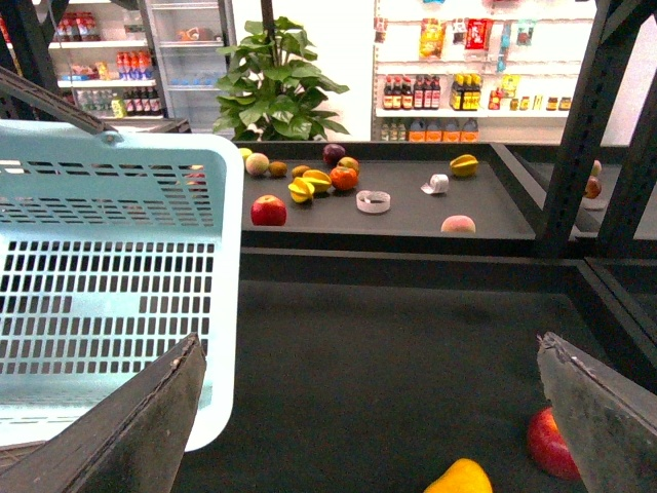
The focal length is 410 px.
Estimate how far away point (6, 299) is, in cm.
50.4
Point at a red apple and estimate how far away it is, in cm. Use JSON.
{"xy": [269, 211], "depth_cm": 102.3}
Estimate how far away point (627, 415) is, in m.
0.072
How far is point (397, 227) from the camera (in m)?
1.057
